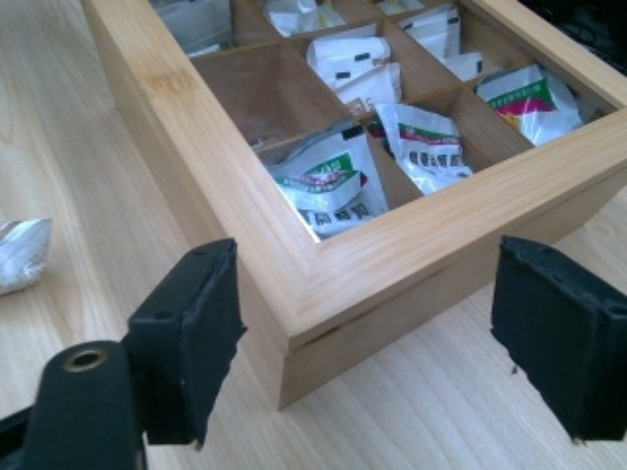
> Estimate how far from the lens the surface at (537, 371) is. A rough figure will do.
8cm
> Estimate the distance from the camera to the surface at (467, 206). A rough figure will do.
15cm
> The surface at (210, 40) — depth? A rough figure will do.
26cm
> Let me know the depth of the surface at (240, 181). A rough figure will do.
15cm
> How much distance separates the camera from the surface at (314, 386)? A rough figure will do.
19cm
> How far from the camera would you say the surface at (420, 343) is? A rough figure will do.
22cm
> What's the camera depth reading for the surface at (428, 179)? A rough figure will do.
19cm
